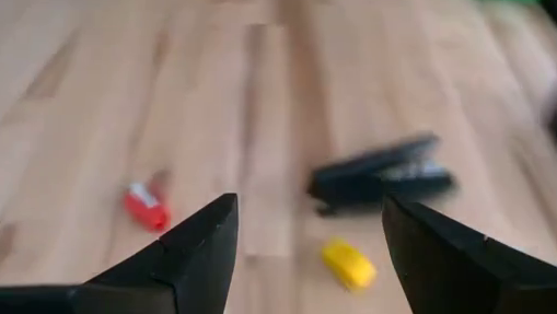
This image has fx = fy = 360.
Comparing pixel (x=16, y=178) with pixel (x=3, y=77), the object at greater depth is pixel (x=3, y=77).
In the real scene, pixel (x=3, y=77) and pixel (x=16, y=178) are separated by 131 mm, point to point.
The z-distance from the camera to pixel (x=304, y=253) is 276 mm.
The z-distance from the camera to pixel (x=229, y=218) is 90 mm.
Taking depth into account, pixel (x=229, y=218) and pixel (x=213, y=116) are 265 mm apart.
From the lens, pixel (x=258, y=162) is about 318 mm away.
